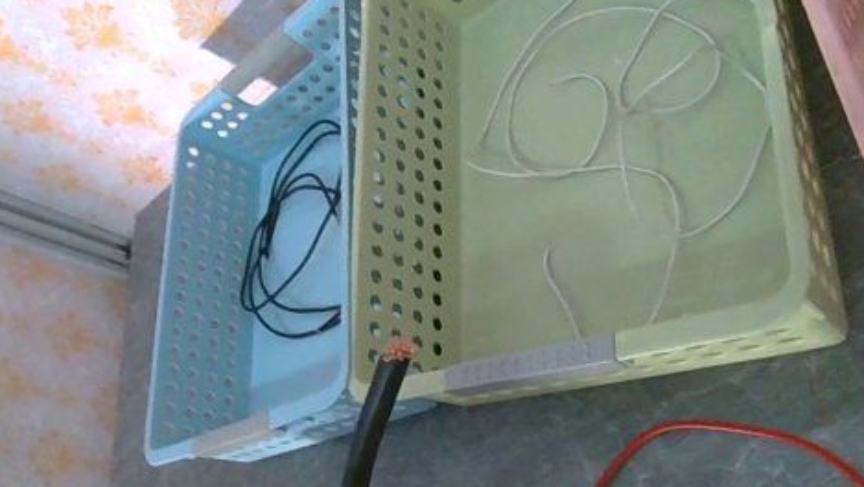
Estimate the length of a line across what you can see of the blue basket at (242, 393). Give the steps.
True size ≈ 29.8 cm
Edge pixels: (252, 54), (252, 460)
Size in the image = 460 − 54 = 406 px
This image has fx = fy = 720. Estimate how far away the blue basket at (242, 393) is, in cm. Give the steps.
Depth = focal length × true size / size in the image = 720 × 29.8 / 406 = 52.8 cm
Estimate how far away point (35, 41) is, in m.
0.613
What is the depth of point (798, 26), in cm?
32.3
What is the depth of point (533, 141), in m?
0.418
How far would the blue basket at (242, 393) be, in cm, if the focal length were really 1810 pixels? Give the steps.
Depth = focal length × true size / size in the image = 1810 × 29.8 / 406 = 132.9 cm
